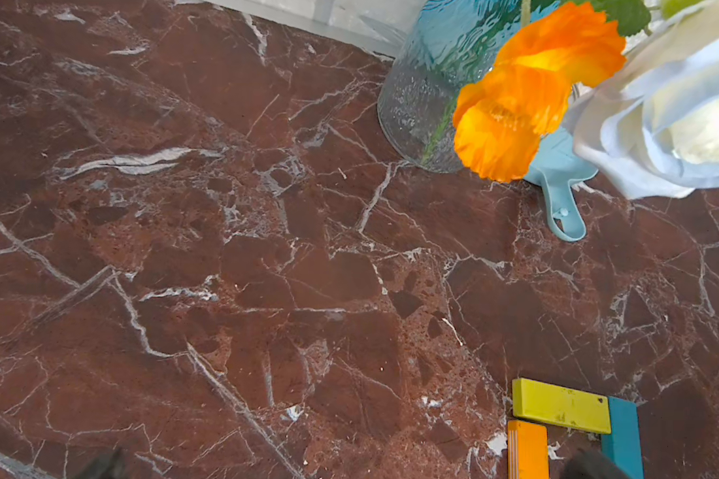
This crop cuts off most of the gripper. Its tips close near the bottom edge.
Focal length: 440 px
<question>With respect to the gripper, is the blue bar at (621, 443) located on the left or on the right?</question>
<answer>right</answer>
<question>Is the tool tip left of the orange bar at (526, 434)?</question>
<answer>yep</answer>
<question>What forward advance puts the fingertips level with the orange bar at (526, 434)?</question>
<answer>about 18.6 cm</answer>
